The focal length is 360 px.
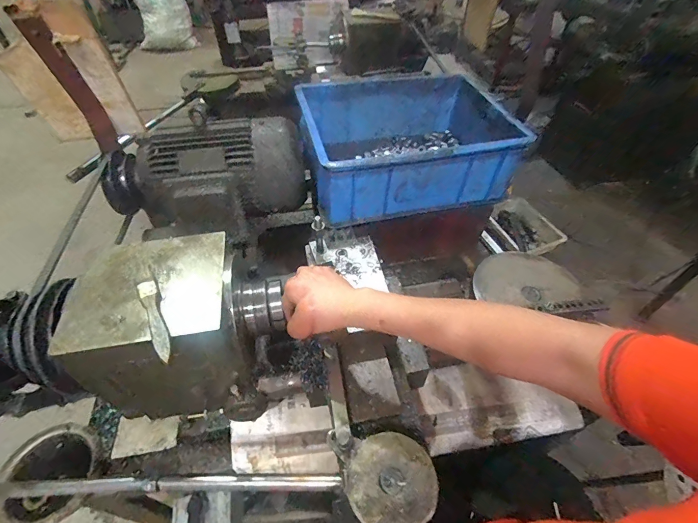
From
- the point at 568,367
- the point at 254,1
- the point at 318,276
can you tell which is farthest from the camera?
the point at 254,1

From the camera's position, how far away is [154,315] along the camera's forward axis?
0.396 metres

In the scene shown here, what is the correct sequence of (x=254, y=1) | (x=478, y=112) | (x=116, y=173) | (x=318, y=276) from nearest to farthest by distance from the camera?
(x=318, y=276) < (x=116, y=173) < (x=478, y=112) < (x=254, y=1)

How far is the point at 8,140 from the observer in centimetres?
131.9

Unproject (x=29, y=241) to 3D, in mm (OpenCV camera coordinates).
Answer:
(-1307, -80, 1478)

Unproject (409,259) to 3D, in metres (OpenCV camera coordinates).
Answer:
(0.142, -0.004, 0.848)

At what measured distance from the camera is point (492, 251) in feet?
2.936

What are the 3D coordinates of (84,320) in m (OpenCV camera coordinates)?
(-0.288, 0.065, 0.393)

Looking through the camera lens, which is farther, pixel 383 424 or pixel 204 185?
pixel 204 185

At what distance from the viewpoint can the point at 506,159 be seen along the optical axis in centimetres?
67.3

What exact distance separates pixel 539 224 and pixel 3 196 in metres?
1.895

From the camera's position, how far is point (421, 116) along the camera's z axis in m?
0.894

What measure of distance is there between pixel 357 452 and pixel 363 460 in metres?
0.011

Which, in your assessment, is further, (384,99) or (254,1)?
(254,1)

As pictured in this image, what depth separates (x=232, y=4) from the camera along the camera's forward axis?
7.733 ft

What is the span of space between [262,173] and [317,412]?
0.446 meters

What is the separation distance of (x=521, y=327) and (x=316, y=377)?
285 millimetres

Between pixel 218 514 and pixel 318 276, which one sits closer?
pixel 318 276

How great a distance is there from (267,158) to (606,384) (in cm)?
61.3

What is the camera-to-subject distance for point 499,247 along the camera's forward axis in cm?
88.4

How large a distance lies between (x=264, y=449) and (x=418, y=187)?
524mm

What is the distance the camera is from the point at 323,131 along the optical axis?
833 mm

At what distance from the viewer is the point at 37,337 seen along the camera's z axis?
40.4cm
